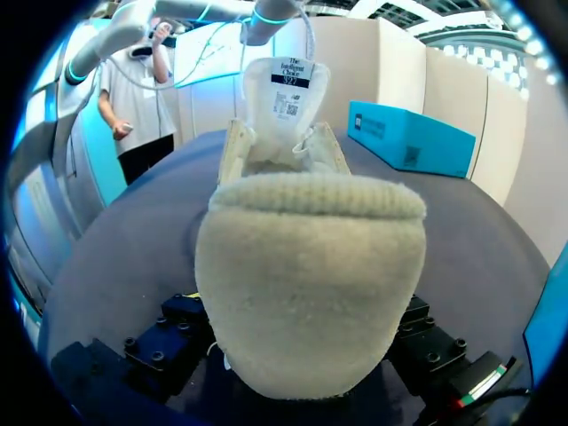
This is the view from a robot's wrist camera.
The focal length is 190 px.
### Is it the case that the point at (351,66) lies farther from the camera than the point at (219,359)? (yes/no)
Yes.

### What's the depth to the point at (280,98)? Round it.
Roughly 14 cm.

### ok so the point at (422,168) and the point at (426,249), which one is further away from the camera in this shot
The point at (422,168).

### Find the distance between the point at (184,133) and the camera. Round it.
Roughly 156 cm.

### Guess how far the point at (167,249) is from the lens. Round it.
Roughly 17 cm.

### Distance from the point at (184,133) to the point at (426,249)? Round it.
Roughly 212 cm.

### how far away is the point at (167,249) from the point at (351,66)
Round it.
Roughly 186 cm.

